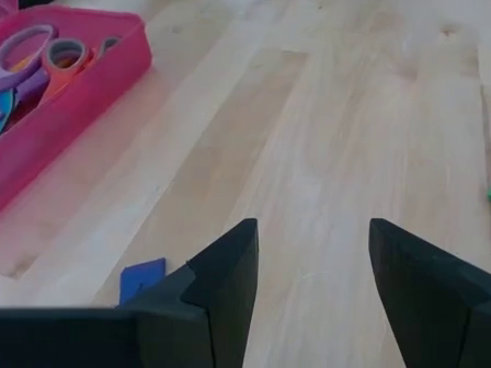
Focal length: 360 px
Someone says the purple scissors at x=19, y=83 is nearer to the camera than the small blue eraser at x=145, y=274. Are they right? no
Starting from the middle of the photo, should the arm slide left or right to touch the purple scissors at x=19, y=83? left
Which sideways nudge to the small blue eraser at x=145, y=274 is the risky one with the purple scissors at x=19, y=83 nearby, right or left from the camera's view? left
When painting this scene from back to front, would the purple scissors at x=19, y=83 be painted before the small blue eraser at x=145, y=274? yes
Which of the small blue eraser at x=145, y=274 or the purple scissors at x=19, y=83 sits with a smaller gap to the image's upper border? the purple scissors
